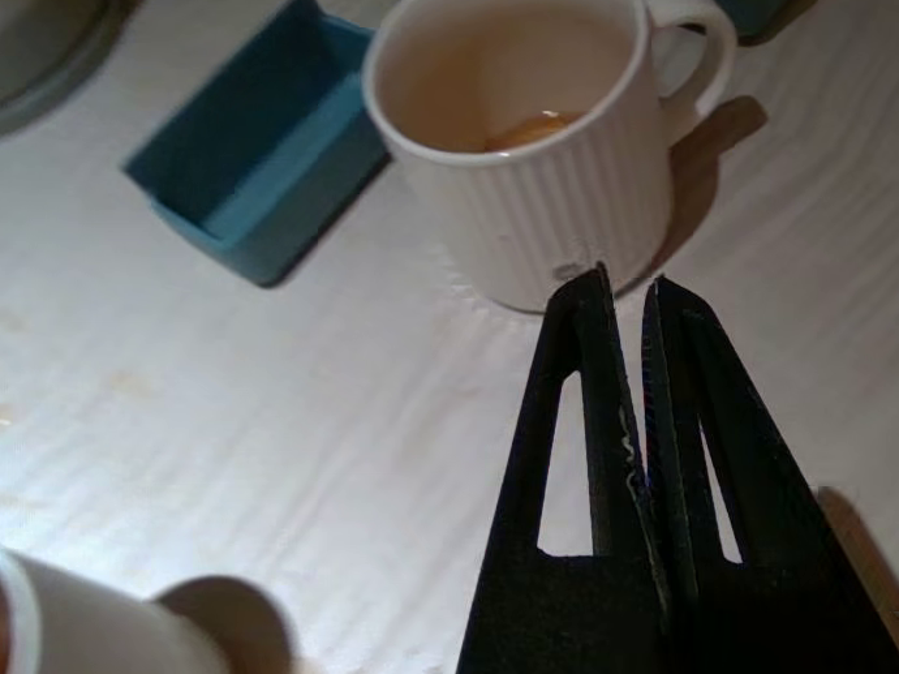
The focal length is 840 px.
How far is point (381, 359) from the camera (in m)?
0.329
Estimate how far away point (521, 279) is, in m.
0.301
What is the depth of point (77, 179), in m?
0.415
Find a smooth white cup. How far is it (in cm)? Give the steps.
Location: (512, 41)
Edge pixels: (368, 51), (670, 175)
Apparent size = sqrt((670 - 368)**2 + (175 - 51)**2) = 326 px
Actual size ~ 10.9 cm
Distance from the camera = focal length * actual size / apparent size = 840 * 10.9 / 326 = 28.1 cm
